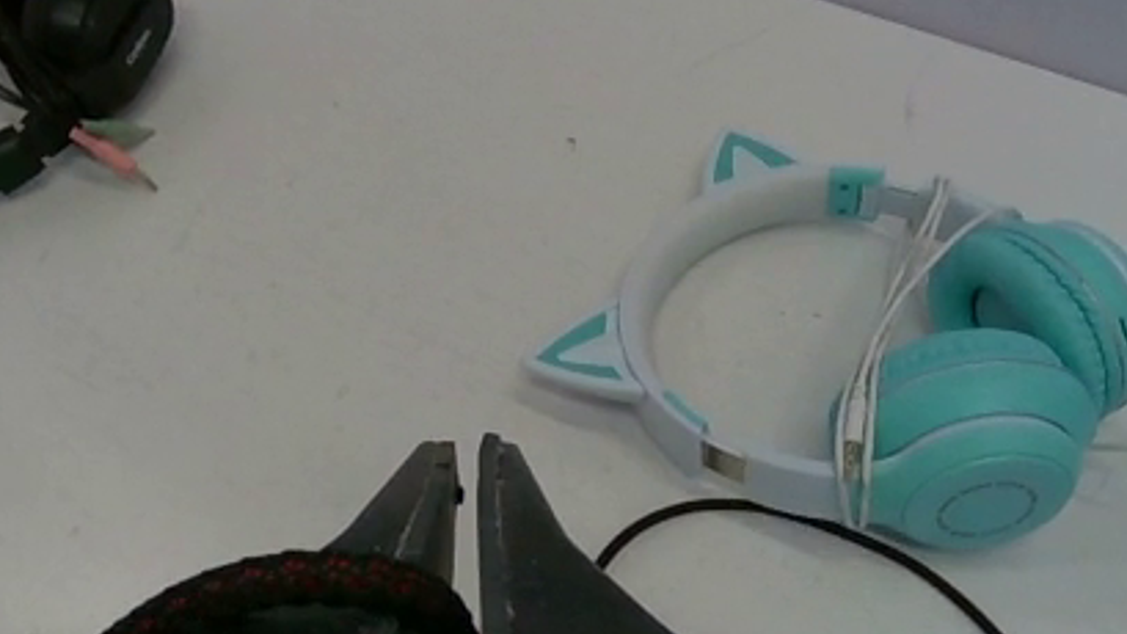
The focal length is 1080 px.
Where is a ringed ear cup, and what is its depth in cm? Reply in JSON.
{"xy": [985, 417], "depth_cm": 36.0}
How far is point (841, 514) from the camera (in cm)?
38.9
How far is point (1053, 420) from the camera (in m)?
0.362
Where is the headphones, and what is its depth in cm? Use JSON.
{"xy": [64, 1], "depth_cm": 51.2}
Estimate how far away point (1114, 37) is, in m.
0.542
